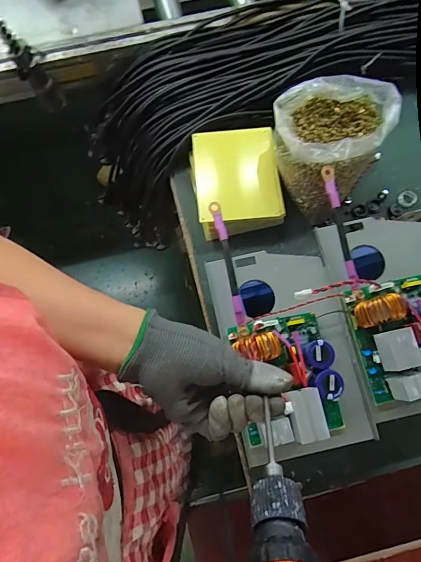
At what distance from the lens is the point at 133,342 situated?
1.027 ft

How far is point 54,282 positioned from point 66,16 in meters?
0.675

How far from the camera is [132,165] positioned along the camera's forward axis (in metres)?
0.751

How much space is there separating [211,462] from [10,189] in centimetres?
119.7

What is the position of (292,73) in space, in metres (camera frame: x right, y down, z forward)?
(0.137, -0.345, 0.654)

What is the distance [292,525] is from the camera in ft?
0.700

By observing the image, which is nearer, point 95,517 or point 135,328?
point 95,517

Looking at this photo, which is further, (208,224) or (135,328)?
(208,224)

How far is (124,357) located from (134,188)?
1.778ft

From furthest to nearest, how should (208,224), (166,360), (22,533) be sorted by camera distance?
(208,224) → (166,360) → (22,533)

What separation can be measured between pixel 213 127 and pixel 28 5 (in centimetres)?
45.9

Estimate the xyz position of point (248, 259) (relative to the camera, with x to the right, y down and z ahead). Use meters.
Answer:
(0.054, -0.030, 0.560)

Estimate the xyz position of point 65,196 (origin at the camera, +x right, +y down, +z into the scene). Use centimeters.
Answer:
(-54.6, -31.9, 148.0)

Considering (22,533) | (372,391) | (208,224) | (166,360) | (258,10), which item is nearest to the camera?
(22,533)

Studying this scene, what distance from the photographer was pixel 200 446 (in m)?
1.227

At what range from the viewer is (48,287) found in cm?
32.6

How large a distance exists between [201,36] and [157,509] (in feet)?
2.391

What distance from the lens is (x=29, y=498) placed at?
18.8 cm

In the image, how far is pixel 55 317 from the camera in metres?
0.315

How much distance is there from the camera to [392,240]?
0.560m

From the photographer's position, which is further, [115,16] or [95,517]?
[115,16]

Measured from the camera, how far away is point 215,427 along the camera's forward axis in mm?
316

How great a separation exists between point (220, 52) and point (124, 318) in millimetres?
570
